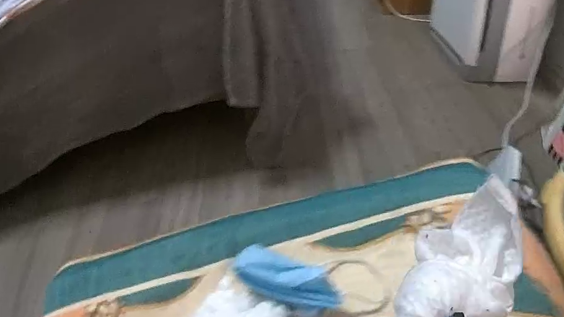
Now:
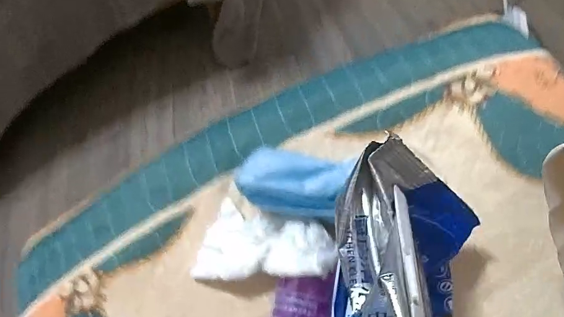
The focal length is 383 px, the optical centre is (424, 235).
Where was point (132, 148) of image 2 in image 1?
[163, 217]
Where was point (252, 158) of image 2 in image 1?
[247, 249]
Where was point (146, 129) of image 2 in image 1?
[178, 205]
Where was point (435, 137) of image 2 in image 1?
[388, 258]
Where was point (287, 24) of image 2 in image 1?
[313, 139]
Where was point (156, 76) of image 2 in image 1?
[194, 160]
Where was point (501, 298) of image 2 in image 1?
out of view
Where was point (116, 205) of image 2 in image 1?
[143, 259]
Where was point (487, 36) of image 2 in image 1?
[451, 177]
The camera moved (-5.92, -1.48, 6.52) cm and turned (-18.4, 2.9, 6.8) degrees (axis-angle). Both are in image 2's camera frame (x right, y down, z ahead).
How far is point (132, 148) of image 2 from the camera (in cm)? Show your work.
Match in image 1: (163, 217)
Lens distortion: too large to triangulate
Estimated depth ~ 49.6 cm
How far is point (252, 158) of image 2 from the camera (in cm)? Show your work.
Match in image 1: (247, 249)
Lens distortion: too large to triangulate
Estimated depth ~ 19.1 cm
